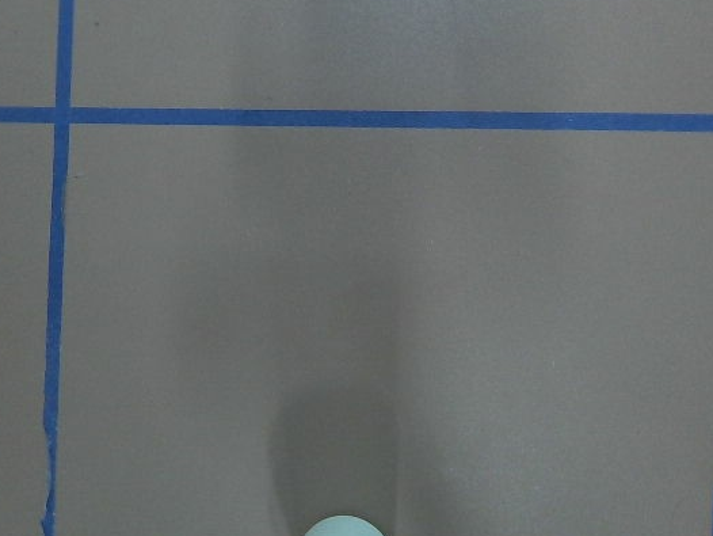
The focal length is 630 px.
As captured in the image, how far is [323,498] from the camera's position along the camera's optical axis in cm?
38.2

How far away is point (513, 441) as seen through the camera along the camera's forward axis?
371mm

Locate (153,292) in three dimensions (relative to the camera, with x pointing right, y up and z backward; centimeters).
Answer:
(-12.6, -1.5, -38.7)

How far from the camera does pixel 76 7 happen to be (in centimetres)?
38.4

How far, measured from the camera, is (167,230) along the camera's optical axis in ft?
1.262

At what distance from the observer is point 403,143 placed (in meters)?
0.370

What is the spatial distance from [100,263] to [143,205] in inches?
1.79

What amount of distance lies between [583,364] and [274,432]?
187mm

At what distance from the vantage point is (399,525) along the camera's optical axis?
37.8 cm

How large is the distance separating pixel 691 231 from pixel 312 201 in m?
0.219

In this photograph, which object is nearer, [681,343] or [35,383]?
[681,343]

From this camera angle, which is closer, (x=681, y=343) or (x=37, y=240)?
(x=681, y=343)

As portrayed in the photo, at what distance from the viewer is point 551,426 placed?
36.9 centimetres

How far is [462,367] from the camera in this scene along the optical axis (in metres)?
0.372

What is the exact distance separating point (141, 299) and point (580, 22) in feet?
1.016

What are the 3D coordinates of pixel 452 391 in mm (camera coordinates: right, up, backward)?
(56, -73, -373)

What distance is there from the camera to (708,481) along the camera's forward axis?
14.25 inches

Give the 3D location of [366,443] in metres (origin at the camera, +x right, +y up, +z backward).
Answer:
(0.006, -0.105, -0.378)

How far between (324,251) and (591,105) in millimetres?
177

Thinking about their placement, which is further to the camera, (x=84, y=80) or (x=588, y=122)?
(x=84, y=80)

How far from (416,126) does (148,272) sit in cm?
18.7
